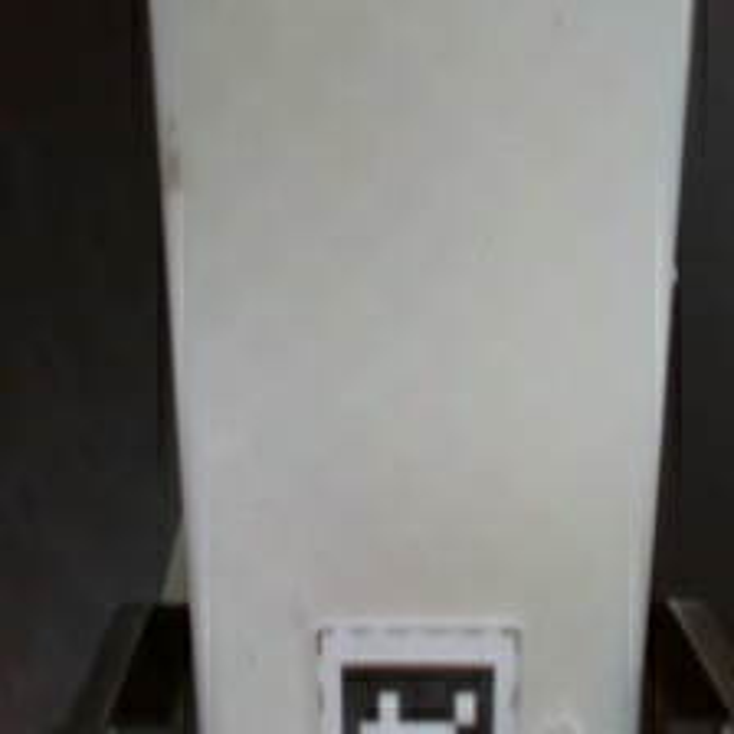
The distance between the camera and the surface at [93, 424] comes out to 23.4 centimetres.
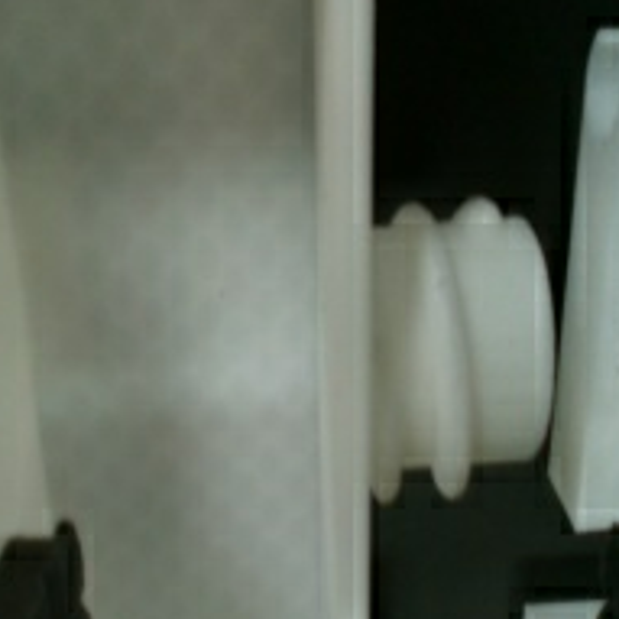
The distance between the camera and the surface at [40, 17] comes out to 9.1 centimetres.
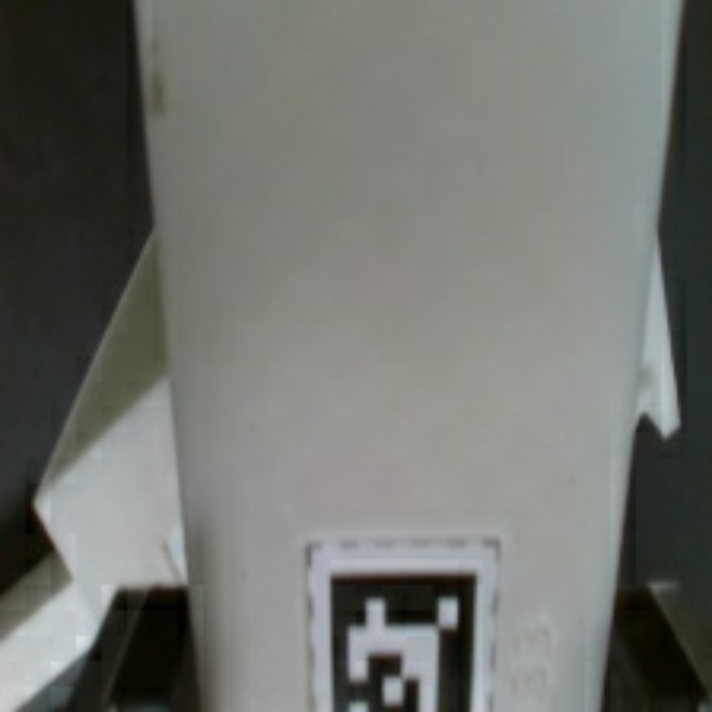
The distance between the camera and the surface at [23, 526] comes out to 24.5 centimetres.
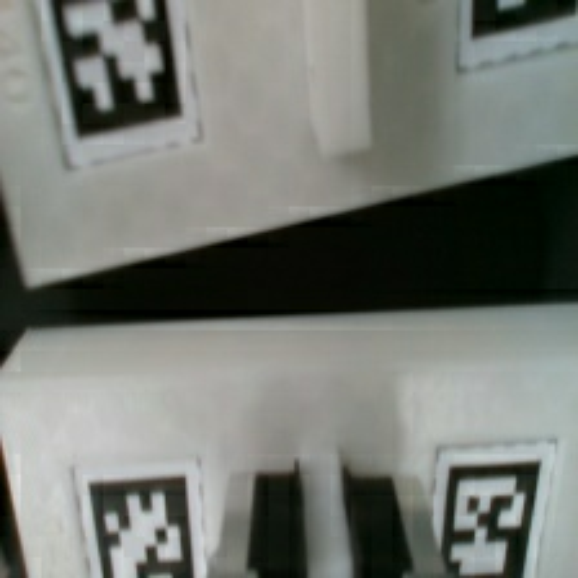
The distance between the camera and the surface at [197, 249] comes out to 9.4 centimetres.
